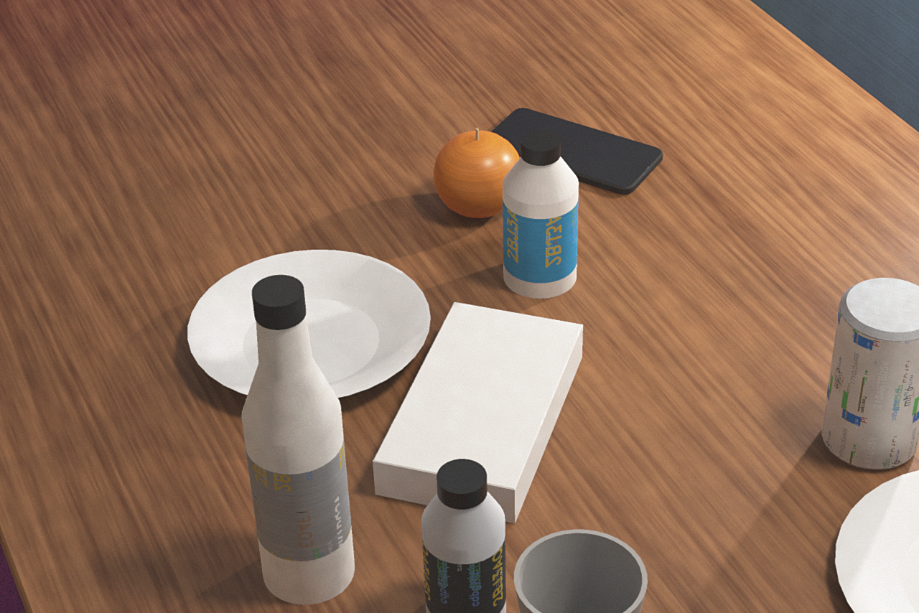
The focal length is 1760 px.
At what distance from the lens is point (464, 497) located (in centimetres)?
103.1

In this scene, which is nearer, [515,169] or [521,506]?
[521,506]

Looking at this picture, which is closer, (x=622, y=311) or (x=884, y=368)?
(x=884, y=368)

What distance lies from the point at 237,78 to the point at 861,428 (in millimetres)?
723

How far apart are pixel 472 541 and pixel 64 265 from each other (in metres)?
0.524

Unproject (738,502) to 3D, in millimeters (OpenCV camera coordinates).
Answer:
(188, 132, 1187)

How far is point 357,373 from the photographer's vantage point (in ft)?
4.240

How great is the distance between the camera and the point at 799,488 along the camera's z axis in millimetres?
1196

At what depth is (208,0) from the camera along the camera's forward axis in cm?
175.9

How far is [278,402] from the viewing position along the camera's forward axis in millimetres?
1030

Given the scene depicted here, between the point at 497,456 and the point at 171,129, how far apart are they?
54.8cm

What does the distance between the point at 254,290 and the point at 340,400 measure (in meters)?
0.286

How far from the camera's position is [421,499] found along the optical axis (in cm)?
118.9

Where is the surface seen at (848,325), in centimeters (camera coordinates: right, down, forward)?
(25.4, 1.2, 114.8)

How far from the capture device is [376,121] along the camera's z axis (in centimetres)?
157.4

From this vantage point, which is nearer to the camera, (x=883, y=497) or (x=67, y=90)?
(x=883, y=497)

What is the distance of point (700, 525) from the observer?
3.841 ft
